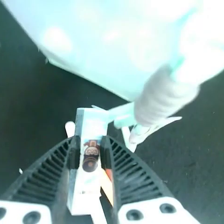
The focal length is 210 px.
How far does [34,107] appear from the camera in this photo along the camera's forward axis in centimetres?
24.4

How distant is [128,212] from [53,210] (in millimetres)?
28

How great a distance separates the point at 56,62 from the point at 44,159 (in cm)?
17.7

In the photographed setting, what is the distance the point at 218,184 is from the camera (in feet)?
0.833

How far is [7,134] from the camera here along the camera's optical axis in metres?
0.227

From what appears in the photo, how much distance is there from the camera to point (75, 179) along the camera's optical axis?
0.426ft

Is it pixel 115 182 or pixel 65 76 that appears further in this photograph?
pixel 65 76

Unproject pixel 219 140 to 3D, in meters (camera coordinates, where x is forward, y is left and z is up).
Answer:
(0.276, -0.138, -0.037)

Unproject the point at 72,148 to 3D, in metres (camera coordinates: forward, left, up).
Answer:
(0.118, 0.023, -0.020)

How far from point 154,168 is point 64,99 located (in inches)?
5.30

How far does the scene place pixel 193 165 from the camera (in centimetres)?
25.7

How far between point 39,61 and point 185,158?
21.8 centimetres

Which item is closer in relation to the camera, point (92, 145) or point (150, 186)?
point (150, 186)

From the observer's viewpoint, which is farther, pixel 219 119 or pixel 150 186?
pixel 219 119

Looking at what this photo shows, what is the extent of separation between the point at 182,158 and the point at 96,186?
155mm

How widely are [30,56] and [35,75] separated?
28mm

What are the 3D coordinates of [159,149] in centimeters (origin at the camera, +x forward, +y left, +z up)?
(25.6, -5.7, -4.5)

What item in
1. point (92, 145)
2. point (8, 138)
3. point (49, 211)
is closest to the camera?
point (49, 211)

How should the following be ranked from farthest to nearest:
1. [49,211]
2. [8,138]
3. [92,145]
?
1. [8,138]
2. [92,145]
3. [49,211]

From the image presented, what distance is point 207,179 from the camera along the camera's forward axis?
25.4 centimetres

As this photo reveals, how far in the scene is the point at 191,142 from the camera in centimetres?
26.7

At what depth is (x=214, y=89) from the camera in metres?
0.303

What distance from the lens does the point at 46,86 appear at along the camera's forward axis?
0.256 metres
